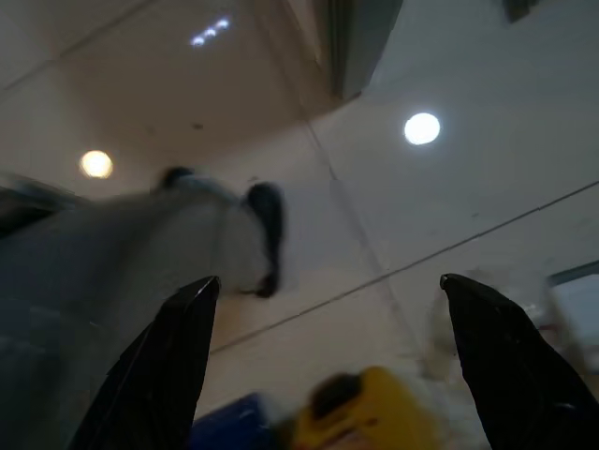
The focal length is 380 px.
far object point (169, 344) vs point (548, 267): Point (548, 267)
point (244, 18) observed depth: 596 mm
sensor-to-point (363, 327) distance: 625 mm
